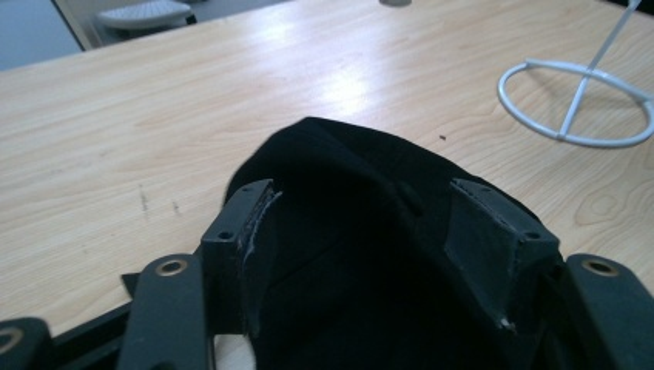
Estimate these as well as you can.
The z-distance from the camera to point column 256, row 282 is 82 millimeters.
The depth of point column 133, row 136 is 303 millimeters.
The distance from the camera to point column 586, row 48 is 395 millimeters.
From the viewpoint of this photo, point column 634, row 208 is 242 millimeters away.
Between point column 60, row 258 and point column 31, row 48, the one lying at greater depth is point column 31, row 48.
